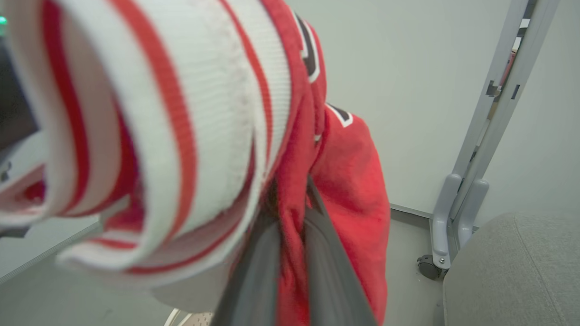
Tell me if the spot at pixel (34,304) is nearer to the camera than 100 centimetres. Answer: Yes.
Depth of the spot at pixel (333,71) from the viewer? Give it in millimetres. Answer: 691 millimetres.
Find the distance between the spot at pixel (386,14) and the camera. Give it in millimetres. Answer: 579 millimetres.
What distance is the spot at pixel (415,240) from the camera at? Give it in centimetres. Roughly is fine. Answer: 75 centimetres.
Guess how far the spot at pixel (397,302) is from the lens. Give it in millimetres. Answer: 576 millimetres.
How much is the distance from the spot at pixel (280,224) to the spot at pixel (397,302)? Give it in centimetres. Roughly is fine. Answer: 65 centimetres.
